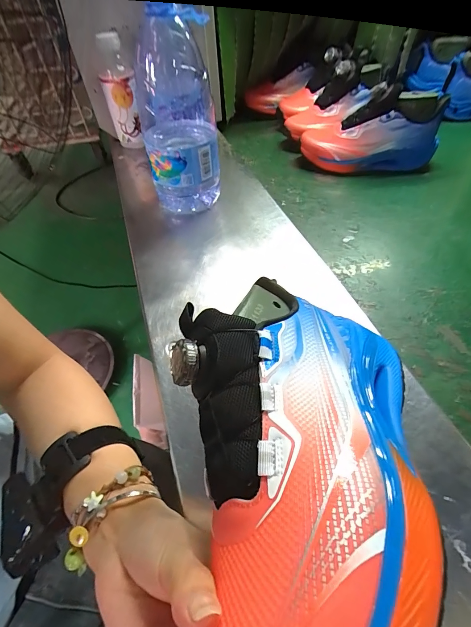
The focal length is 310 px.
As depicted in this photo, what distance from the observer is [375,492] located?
0.133m

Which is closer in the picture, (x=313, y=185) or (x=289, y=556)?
(x=289, y=556)

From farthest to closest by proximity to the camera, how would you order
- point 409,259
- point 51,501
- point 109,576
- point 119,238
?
point 119,238
point 409,259
point 51,501
point 109,576

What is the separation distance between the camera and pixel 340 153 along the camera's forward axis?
1.891 ft

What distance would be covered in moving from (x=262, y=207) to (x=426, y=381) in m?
0.317

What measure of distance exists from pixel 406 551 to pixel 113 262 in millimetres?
1577

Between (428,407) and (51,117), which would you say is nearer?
(428,407)

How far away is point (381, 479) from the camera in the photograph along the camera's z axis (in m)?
0.138

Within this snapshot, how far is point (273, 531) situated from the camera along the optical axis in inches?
5.15

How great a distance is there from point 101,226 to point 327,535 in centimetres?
167.3

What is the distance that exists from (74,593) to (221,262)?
375 mm

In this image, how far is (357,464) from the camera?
143 millimetres

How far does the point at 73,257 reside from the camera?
5.270 ft

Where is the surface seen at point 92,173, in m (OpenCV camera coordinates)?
(-0.718, -0.702, 1.576)

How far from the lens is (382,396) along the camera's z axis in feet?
0.653

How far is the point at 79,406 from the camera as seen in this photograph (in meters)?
0.287

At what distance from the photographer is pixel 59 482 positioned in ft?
0.770

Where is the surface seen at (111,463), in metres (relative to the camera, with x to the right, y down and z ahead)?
(-0.095, 0.116, 0.242)

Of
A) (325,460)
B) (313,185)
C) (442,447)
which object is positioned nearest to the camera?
(325,460)

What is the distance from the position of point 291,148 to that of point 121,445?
25.67 inches

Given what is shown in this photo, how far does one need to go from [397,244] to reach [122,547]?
0.470 meters

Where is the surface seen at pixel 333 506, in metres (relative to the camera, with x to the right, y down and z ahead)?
(0.040, 0.079, 0.129)

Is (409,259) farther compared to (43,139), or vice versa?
(43,139)
